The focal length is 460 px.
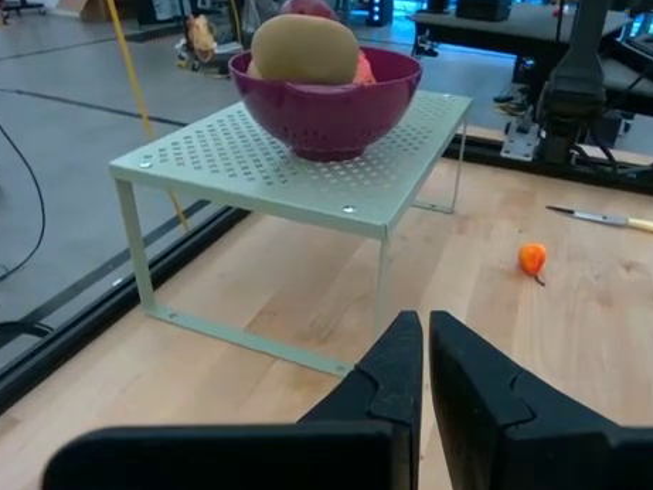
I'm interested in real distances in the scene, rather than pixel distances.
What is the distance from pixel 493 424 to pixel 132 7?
20.151 ft

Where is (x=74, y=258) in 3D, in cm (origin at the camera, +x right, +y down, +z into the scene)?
(-100.0, 5.4, 194.7)

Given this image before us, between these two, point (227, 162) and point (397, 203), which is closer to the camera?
point (397, 203)

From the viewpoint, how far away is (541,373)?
0.377 meters

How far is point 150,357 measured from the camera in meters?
0.409

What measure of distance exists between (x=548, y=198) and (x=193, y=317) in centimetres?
50.7

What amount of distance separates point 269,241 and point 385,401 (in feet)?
1.641

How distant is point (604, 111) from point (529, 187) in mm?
155

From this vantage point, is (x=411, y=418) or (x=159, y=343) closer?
(x=411, y=418)

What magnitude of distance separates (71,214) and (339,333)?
7.102 feet

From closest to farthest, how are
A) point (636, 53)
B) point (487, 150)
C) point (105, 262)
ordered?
point (487, 150)
point (636, 53)
point (105, 262)

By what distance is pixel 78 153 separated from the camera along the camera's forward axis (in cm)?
280.9

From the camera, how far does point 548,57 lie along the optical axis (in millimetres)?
1016

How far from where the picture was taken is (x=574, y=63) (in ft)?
2.049

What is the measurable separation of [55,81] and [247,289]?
4.242 metres

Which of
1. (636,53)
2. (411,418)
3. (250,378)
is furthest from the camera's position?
(636,53)

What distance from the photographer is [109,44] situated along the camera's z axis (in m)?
5.053

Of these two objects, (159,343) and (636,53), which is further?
(636,53)

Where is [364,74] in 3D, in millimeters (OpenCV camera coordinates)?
(27, -120, 322)

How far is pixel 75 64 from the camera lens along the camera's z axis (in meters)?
4.397

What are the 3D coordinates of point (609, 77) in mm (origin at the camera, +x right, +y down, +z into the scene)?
(623, -371, 941)

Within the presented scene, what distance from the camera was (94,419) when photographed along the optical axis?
14.14 inches

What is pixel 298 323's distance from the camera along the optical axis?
1.442ft
